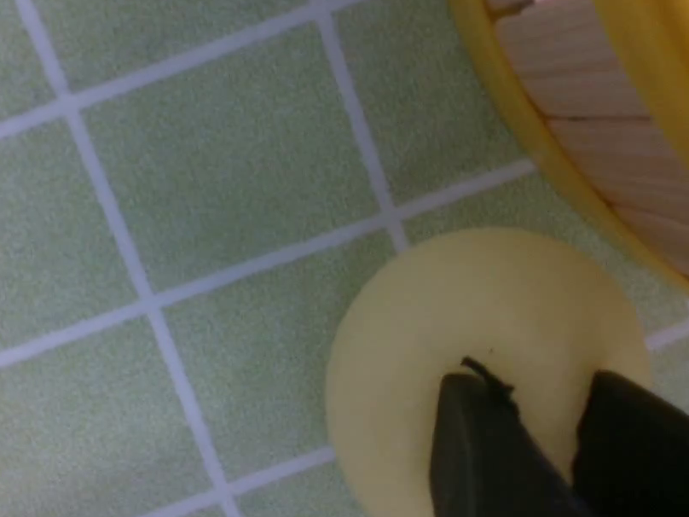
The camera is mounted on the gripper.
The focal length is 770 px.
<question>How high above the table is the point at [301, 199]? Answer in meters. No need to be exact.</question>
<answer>~0.00 m</answer>
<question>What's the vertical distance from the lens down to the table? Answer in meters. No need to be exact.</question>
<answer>~0.14 m</answer>
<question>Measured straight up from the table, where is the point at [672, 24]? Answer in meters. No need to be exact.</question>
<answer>~0.06 m</answer>
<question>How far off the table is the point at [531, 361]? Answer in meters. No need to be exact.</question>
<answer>~0.03 m</answer>
